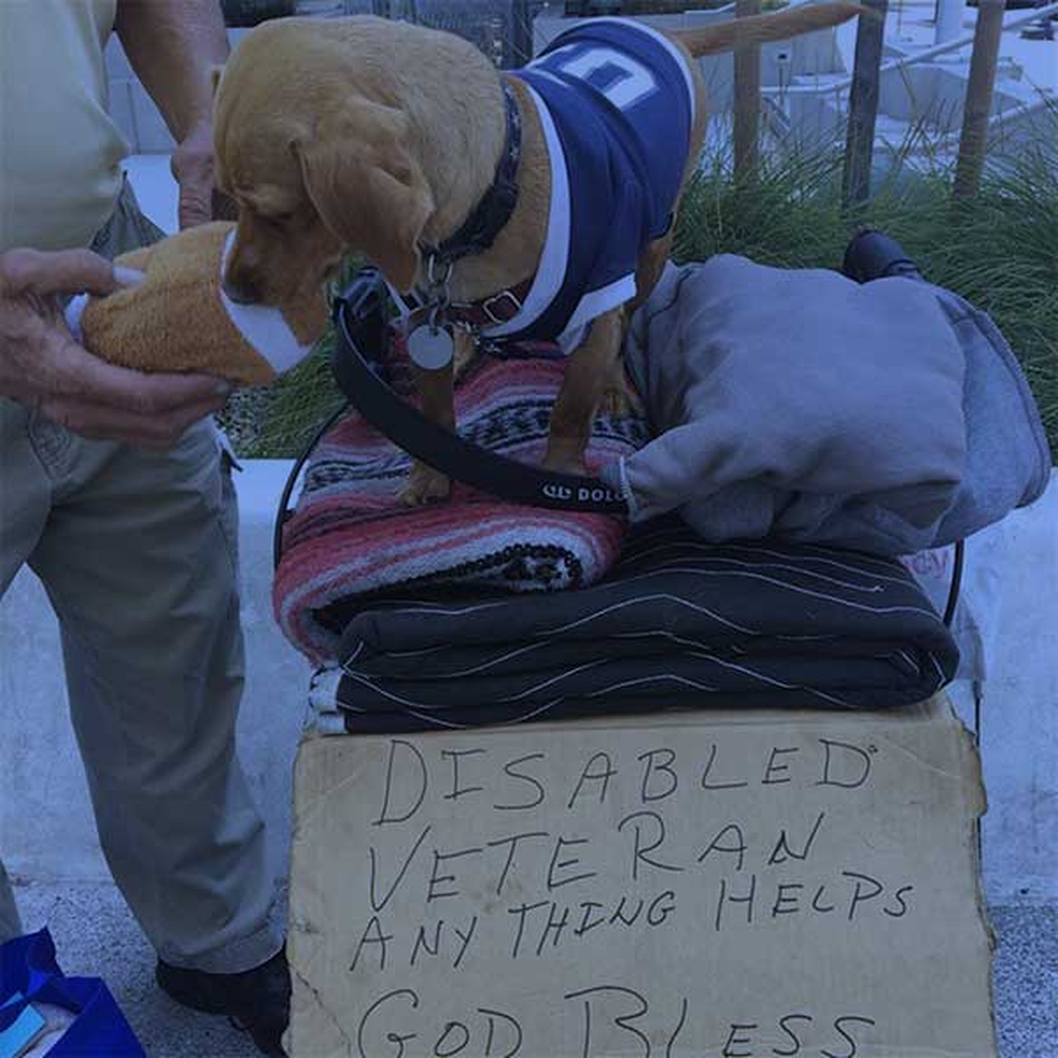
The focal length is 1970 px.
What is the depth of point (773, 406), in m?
1.369
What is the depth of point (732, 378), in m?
1.404
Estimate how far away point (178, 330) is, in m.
1.356
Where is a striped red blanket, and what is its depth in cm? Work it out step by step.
Pixel: (439, 536)
Edges: (274, 589), (640, 420)
Apparent size = √((640 − 274)² + (589 − 420)²) = 403 px
Physical size ≈ 29.7 cm
Distance = focal length × physical size ÷ apparent size = 1970 × 29.7 ÷ 403 = 145.2 cm
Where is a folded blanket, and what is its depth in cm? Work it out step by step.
Pixel: (655, 640)
Edges: (321, 678), (935, 614)
Apparent size = √((935 − 321)² + (678 − 614)²) = 617 px
Physical size ≈ 42.8 cm
Distance = focal length × physical size ÷ apparent size = 1970 × 42.8 ÷ 617 = 136.7 cm
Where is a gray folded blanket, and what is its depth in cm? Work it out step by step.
Pixel: (826, 411)
Edges: (635, 379), (1044, 443)
Apparent size = √((1044 − 635)² + (443 − 379)²) = 414 px
Physical size ≈ 29.9 cm
Distance = focal length × physical size ÷ apparent size = 1970 × 29.9 ÷ 414 = 142.3 cm
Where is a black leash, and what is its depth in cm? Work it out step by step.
Pixel: (420, 431)
Edges: (332, 360), (625, 512)
Apparent size = √((625 − 332)² + (512 − 360)²) = 330 px
Physical size ≈ 24.1 cm
Distance = focal length × physical size ÷ apparent size = 1970 × 24.1 ÷ 330 = 143.9 cm
